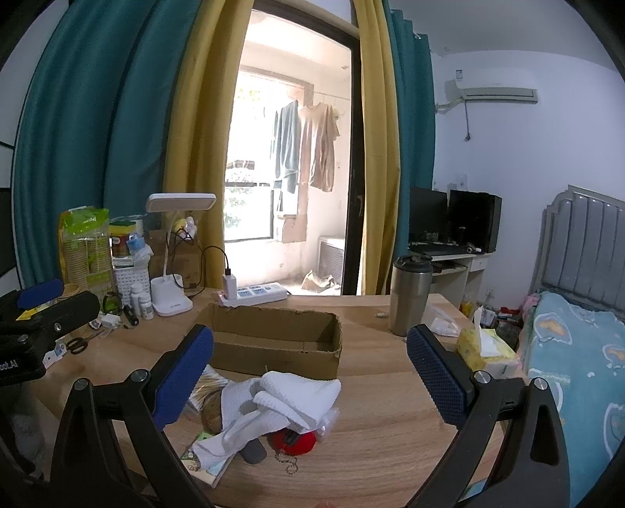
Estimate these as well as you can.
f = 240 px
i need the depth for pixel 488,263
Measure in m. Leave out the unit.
1.680
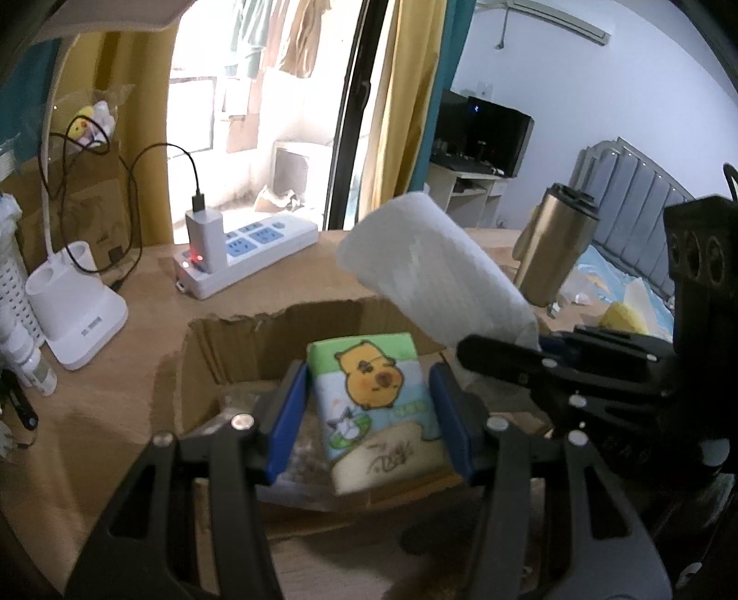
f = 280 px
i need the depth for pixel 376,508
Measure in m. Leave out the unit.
0.096
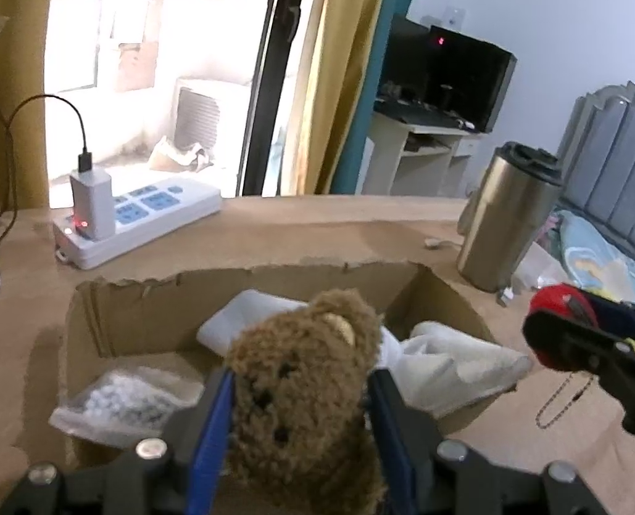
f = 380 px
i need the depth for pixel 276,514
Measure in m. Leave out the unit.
0.178
